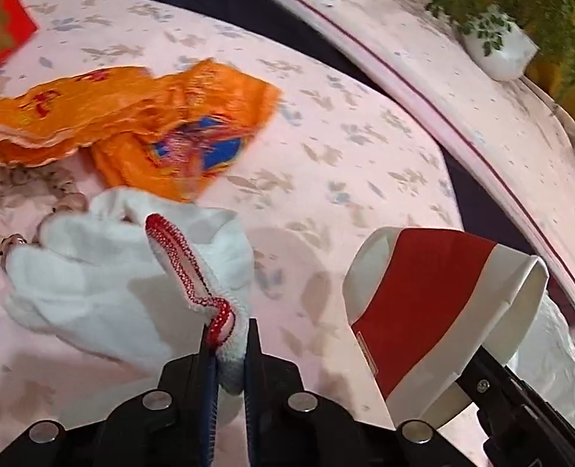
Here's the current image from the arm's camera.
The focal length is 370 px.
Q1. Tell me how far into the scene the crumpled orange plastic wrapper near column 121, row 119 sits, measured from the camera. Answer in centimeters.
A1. Around 18.3 centimeters

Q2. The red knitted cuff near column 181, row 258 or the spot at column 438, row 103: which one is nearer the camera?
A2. The red knitted cuff near column 181, row 258

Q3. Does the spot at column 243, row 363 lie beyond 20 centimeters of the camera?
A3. No

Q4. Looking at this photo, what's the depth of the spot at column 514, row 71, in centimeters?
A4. Around 64.1 centimeters

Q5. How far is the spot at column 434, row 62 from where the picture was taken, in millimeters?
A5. Around 495 millimeters

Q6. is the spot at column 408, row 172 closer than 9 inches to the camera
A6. No

